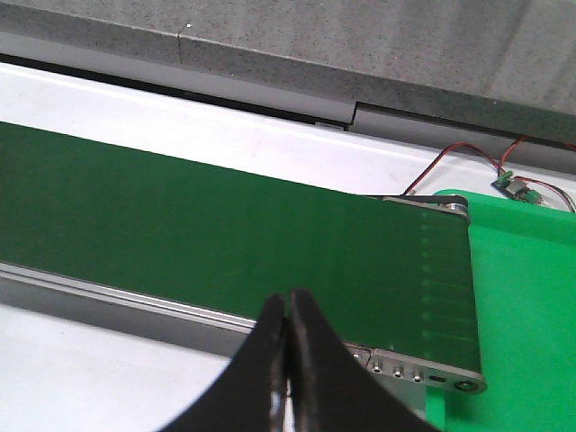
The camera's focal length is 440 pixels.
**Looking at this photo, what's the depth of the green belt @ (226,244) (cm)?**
It's about 35.6 cm away.

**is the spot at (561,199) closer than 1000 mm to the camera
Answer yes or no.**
Yes.

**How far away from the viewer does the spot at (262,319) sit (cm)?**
9.7 cm, roughly.

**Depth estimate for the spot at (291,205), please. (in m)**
The camera is 0.389 m from the spot at (291,205).

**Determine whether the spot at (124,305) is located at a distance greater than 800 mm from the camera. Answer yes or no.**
No.

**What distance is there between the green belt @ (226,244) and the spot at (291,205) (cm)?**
Somewhere around 7.0 cm.

